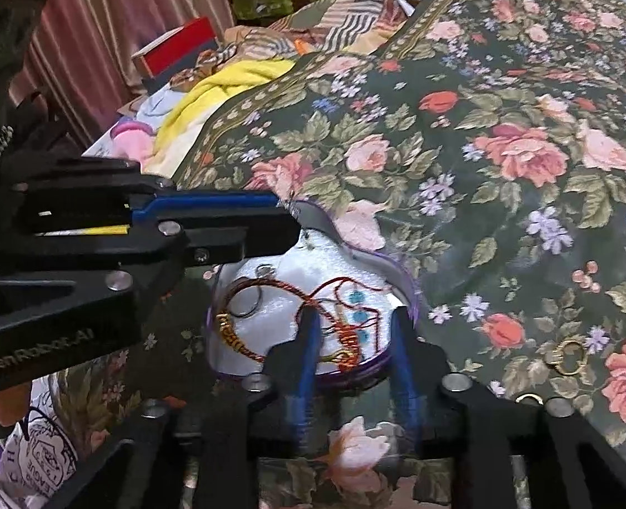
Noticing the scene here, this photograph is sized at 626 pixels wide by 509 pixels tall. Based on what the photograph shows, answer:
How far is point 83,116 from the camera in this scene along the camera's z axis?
1.274m

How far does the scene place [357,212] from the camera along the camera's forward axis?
0.207 metres

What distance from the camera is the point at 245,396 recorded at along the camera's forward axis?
7.5 centimetres

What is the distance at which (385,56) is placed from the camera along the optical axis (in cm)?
43.4

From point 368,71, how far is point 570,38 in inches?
17.04

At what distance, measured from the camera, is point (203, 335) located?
185 millimetres

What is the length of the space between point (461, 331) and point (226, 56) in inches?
34.72

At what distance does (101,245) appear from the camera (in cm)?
7.9

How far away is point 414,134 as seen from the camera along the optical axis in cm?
22.6

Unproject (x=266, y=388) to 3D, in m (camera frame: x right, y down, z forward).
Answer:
(-0.012, 0.032, 0.077)

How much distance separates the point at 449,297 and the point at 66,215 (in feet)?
0.608

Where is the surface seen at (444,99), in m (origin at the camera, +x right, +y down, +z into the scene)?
(0.097, -0.117, 0.226)

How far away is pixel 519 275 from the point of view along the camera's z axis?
6.33 inches

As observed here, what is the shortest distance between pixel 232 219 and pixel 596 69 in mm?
544

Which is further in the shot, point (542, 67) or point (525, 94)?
point (542, 67)

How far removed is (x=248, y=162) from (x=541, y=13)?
58.3 cm

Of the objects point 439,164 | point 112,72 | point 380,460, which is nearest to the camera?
point 380,460

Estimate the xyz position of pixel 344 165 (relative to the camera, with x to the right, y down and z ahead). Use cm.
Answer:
(2.2, -6.3, 23.6)

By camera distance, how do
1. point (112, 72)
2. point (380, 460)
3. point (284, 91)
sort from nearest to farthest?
point (380, 460) < point (284, 91) < point (112, 72)

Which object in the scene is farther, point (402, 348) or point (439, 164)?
point (439, 164)

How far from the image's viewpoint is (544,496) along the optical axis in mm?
46

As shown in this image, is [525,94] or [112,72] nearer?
[525,94]

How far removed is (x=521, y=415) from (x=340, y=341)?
0.299ft
